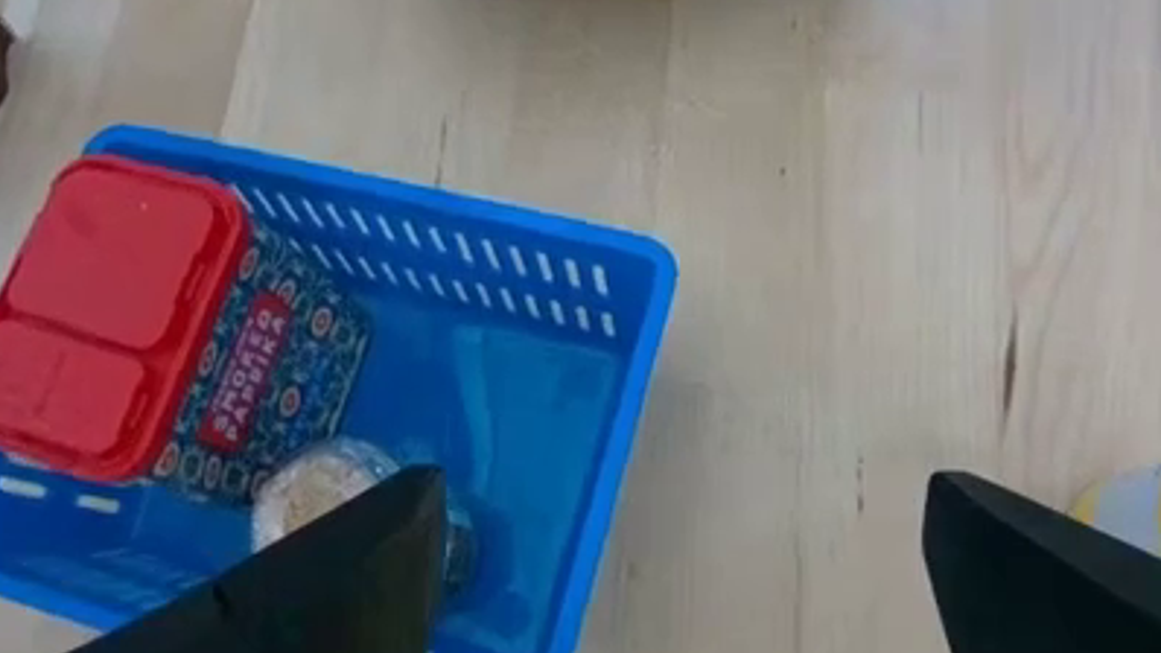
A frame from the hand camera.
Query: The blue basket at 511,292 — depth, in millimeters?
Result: 245 mm or so.
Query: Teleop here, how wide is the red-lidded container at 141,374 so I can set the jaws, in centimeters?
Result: My estimate is 8.7 cm.
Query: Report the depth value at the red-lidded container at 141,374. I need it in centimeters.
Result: Estimated at 18.6 cm.
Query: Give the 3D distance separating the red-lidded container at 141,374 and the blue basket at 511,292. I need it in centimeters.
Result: Around 9.2 cm, point to point.
